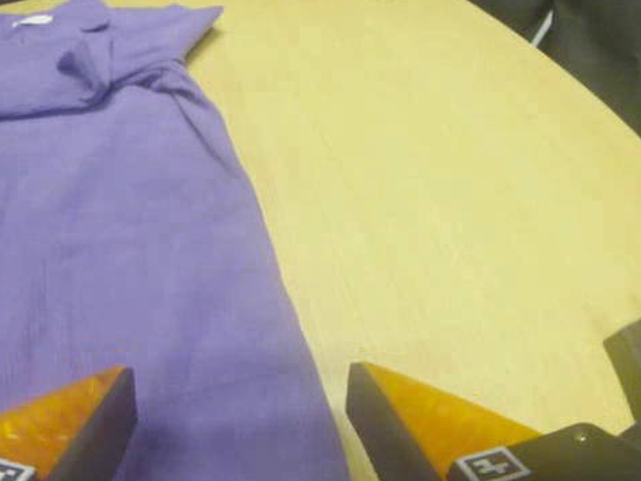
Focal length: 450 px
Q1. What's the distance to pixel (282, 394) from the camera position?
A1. about 19.5 cm

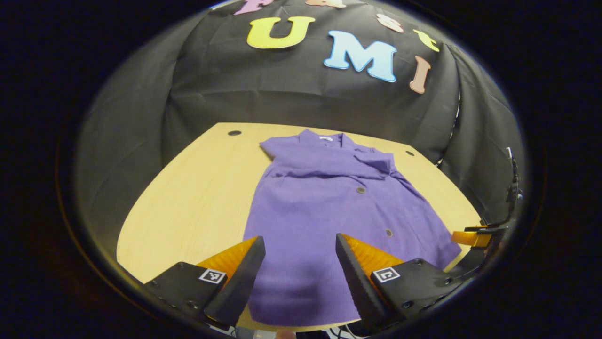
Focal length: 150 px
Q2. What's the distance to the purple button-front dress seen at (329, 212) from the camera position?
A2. about 29.6 cm

